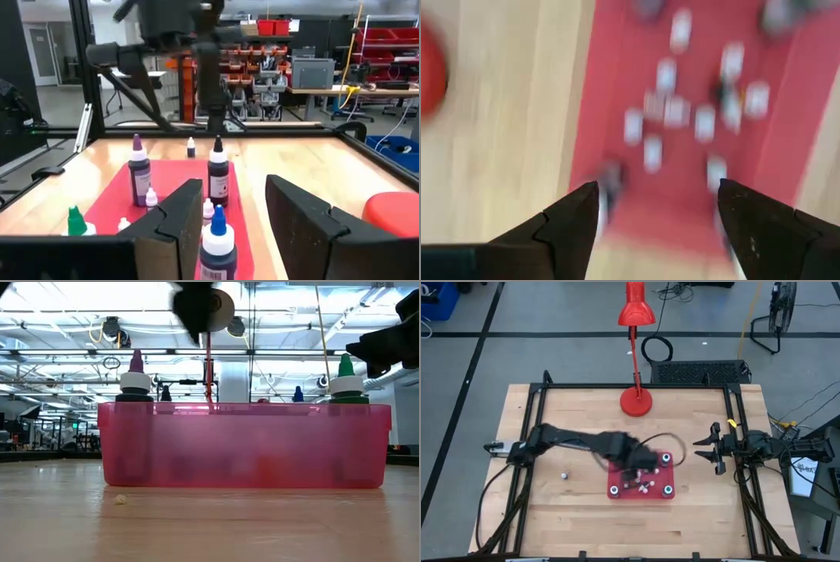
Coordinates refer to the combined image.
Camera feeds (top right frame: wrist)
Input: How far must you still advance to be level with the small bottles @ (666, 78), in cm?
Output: 17.1 cm
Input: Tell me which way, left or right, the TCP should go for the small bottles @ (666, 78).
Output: right
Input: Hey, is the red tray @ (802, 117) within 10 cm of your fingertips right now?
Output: no
